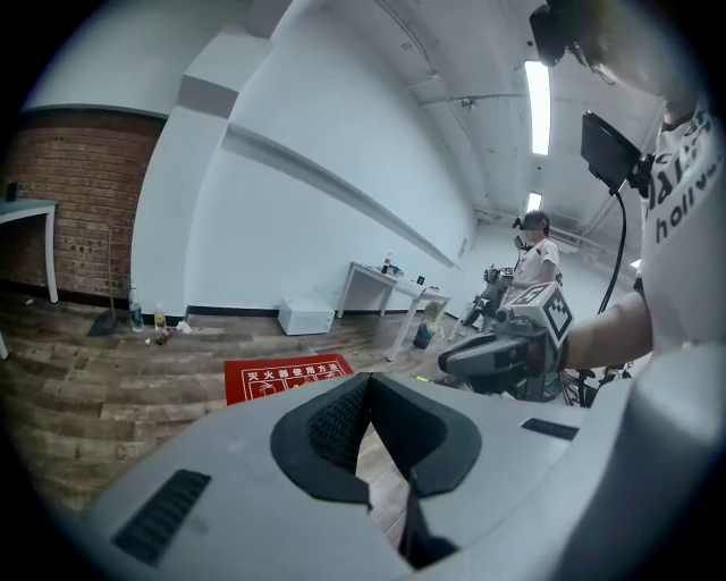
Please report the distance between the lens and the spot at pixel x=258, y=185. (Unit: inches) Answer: 43.5 inches.
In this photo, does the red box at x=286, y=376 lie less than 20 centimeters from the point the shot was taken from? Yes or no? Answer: No.
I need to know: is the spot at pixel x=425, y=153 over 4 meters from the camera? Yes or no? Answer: No.
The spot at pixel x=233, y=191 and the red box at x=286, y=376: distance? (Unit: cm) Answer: 139.4 centimeters.
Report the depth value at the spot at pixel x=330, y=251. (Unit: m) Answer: 1.804 meters.
